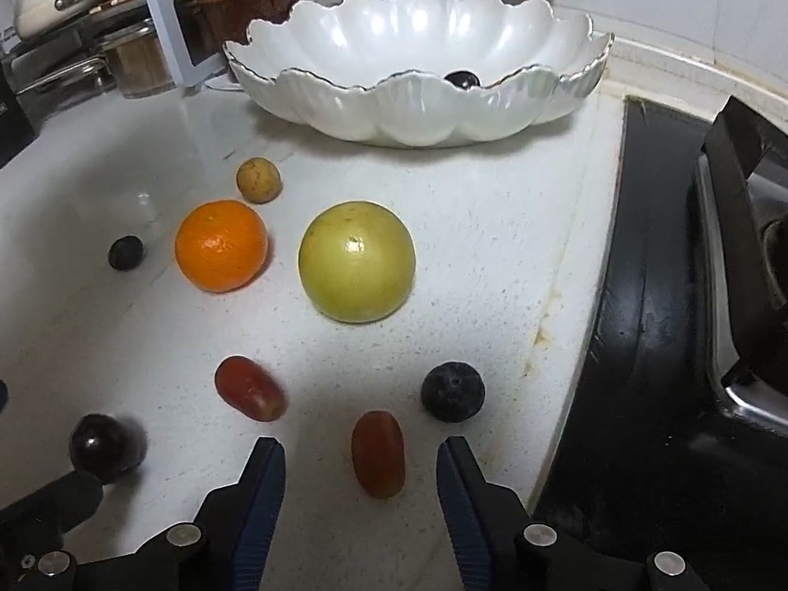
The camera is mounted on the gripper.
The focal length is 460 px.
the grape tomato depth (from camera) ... 143 millimeters.
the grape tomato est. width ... 18 millimeters.
